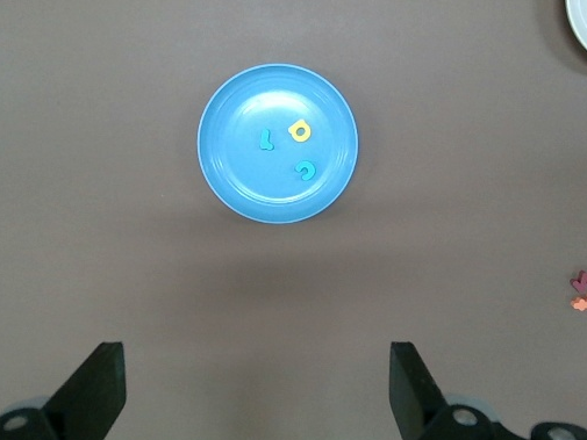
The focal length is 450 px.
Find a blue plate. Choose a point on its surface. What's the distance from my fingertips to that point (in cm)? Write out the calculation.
Where the fingertips would meet: pixel (259, 351), depth: about 16.4 cm
Blue plate: pixel (248, 177), depth: about 57.8 cm
Forward = object depth - fingertip depth = 57.8 - 16.4 = 41.4 cm
Right of the fingertips: about -4.0 cm
Down from the fingertips: about -6.8 cm
Straight-line distance = sqrt(forward^2 + right^2 + down^2) = sqrt(41.4^2 + (-4.0)^2 + (-6.8)^2) = 42.1 cm
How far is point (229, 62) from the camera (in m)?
0.562
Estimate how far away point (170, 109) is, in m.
0.571
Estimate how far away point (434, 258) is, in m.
0.604
